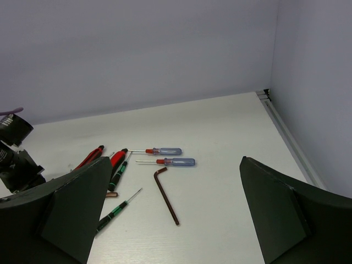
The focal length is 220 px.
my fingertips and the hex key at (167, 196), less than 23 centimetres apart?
No

